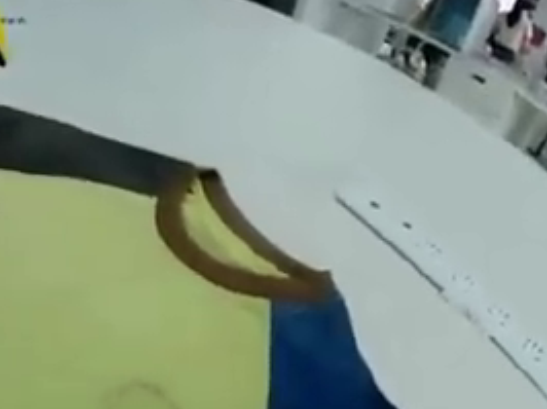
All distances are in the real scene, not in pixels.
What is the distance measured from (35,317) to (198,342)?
0.284 ft

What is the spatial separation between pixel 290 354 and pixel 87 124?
11.18 inches

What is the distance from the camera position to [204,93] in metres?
0.500

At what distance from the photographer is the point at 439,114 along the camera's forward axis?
75.8 centimetres

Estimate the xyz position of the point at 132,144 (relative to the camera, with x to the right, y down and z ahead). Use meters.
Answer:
(-0.121, -0.055, 0.365)

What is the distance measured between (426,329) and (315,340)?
3.64 inches

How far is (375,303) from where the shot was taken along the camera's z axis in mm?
287

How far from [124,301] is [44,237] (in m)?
0.074

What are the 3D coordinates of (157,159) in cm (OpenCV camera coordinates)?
(-9.4, -3.9, 34.8)

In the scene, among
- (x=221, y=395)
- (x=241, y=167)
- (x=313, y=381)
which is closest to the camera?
(x=221, y=395)

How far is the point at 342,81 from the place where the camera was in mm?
717

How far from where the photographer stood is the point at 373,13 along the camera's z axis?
2.369 meters

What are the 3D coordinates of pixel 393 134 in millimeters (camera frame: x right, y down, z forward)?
(162, -98, 574)

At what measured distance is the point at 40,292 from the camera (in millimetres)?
208

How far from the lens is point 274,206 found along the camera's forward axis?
346mm

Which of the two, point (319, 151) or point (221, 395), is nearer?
point (221, 395)

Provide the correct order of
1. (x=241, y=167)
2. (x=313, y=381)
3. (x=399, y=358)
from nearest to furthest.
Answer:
(x=313, y=381) < (x=399, y=358) < (x=241, y=167)

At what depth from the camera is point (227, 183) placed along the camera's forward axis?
0.354 metres

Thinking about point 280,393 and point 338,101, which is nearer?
point 280,393

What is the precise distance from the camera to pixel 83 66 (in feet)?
1.619

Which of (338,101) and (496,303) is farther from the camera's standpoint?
(338,101)

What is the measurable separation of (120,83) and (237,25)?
46.9 cm

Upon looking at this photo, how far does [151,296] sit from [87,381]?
6.5 cm
